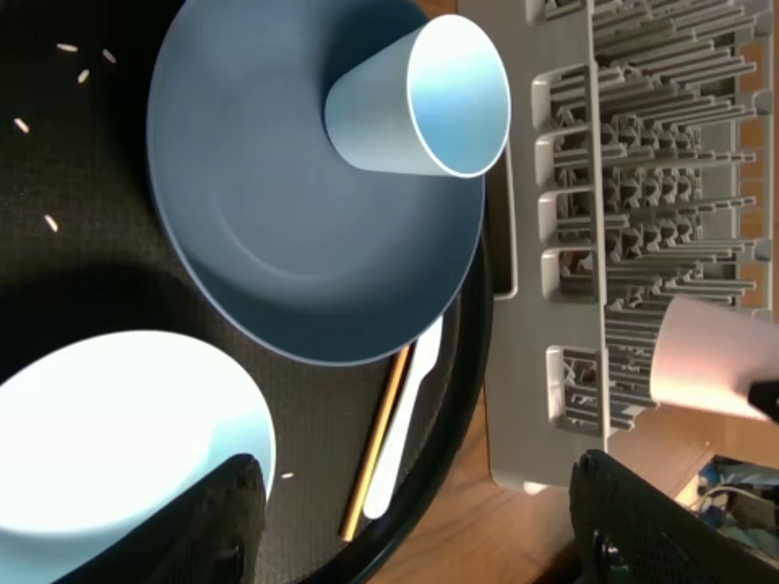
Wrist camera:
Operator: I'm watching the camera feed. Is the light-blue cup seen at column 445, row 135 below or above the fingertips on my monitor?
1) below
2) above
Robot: 2) above
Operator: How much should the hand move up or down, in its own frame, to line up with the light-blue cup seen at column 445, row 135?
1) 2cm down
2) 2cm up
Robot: 2) 2cm up
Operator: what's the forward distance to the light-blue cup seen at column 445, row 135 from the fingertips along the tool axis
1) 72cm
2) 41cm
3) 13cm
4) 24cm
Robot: 4) 24cm
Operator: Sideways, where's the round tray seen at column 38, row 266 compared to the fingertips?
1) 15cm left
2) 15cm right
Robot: 1) 15cm left
